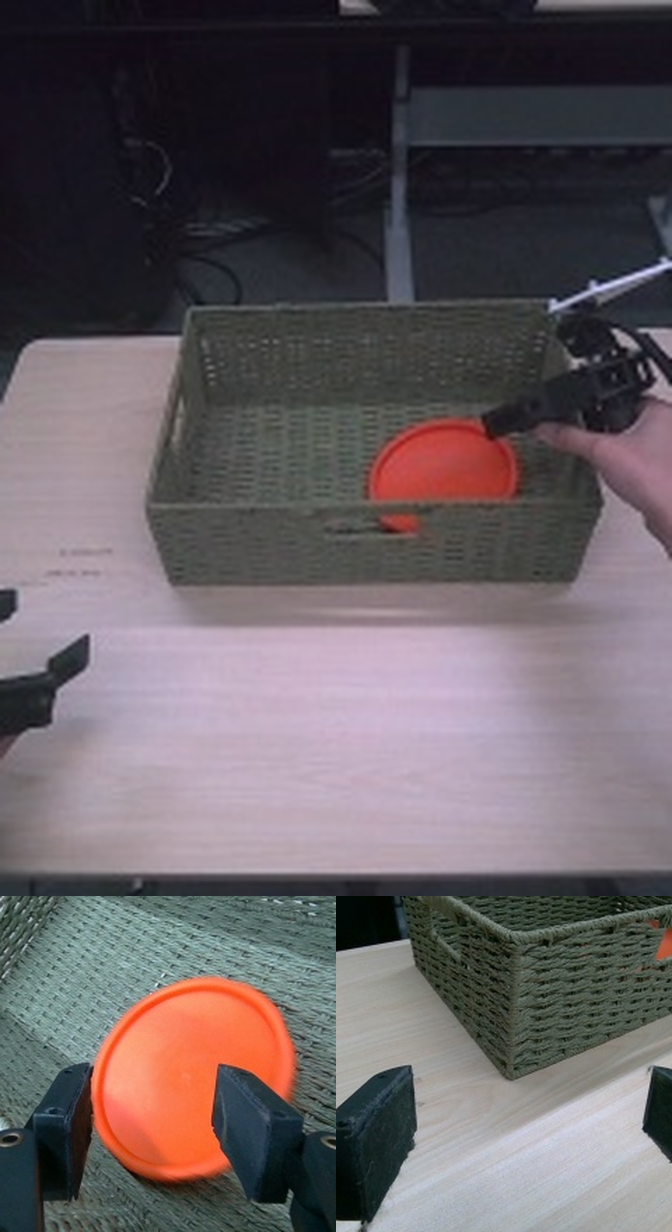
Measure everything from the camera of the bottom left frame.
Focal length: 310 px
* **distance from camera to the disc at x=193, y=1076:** 0.218 m
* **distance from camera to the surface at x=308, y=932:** 0.246 m
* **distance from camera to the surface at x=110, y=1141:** 0.217 m
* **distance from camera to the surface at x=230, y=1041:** 0.217 m
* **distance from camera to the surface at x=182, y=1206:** 0.211 m
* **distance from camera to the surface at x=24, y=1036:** 0.304 m
